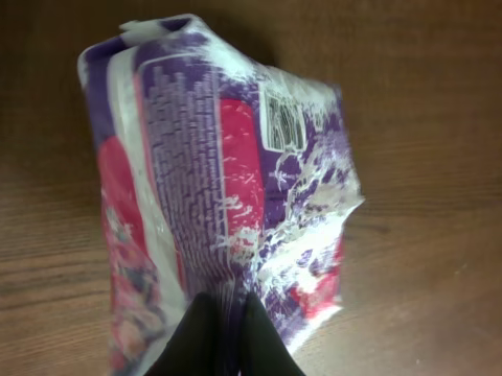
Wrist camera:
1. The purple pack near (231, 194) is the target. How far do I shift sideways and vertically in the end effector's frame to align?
right: 0.003 m and up: 0.031 m
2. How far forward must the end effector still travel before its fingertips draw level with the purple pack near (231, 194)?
about 0.011 m
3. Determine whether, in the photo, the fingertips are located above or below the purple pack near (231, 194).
below
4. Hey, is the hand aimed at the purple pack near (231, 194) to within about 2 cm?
no
